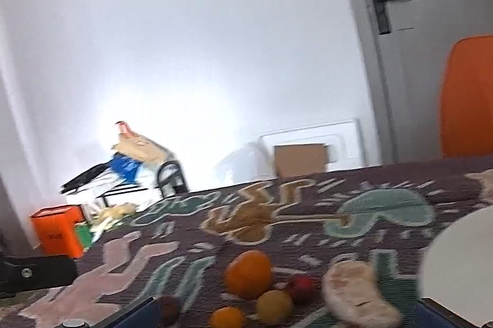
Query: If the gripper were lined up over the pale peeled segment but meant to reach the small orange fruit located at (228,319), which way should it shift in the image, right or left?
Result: Left.
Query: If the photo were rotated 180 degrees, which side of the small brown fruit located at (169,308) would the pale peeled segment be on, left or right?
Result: Left.
